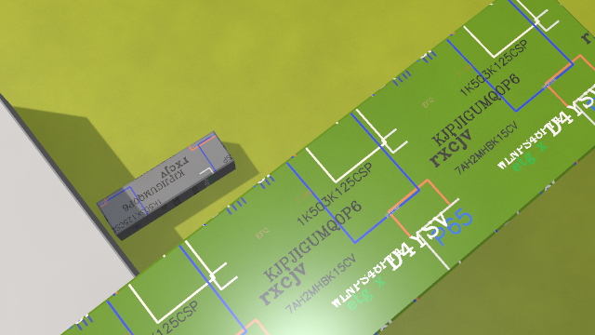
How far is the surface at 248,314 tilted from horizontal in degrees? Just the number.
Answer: 0
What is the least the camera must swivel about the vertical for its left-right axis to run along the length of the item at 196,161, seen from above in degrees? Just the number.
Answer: 34
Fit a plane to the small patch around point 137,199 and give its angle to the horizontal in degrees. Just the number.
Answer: 0
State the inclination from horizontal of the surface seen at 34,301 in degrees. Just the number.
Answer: 0
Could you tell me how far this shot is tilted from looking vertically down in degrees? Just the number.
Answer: 17
